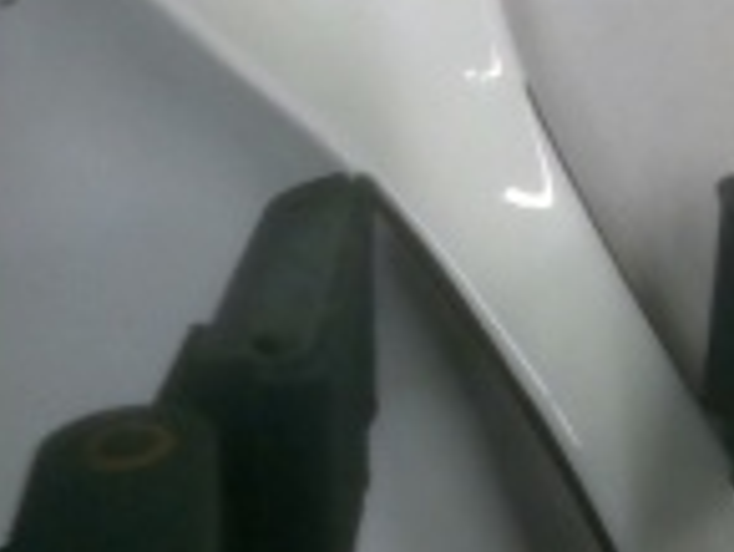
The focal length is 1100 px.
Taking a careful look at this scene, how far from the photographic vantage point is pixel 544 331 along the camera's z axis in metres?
0.107

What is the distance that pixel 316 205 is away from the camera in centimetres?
8.9

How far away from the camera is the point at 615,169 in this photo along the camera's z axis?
0.110m

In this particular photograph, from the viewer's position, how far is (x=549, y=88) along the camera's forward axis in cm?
11.1

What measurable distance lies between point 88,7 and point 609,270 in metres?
0.060

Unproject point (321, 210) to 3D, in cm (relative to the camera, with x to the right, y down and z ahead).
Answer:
(-0.3, -0.5, 8.8)

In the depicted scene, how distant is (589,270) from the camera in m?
0.105

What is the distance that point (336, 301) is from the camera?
7.6 centimetres

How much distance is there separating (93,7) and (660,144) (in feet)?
0.199

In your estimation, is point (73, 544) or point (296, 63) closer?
point (73, 544)

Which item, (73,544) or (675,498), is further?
(675,498)

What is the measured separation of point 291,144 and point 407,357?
24 mm

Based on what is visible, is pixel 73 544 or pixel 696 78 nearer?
pixel 73 544

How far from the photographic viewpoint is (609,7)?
111 millimetres

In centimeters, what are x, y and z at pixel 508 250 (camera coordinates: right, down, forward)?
(1.3, -0.2, 10.2)

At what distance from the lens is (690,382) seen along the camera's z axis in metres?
0.102

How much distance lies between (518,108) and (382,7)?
1.6 centimetres

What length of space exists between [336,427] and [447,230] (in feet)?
0.090

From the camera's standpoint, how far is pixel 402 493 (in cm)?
11.1

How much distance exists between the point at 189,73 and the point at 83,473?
0.195ft

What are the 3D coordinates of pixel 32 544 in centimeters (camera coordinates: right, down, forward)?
(-1.7, 1.4, 6.0)
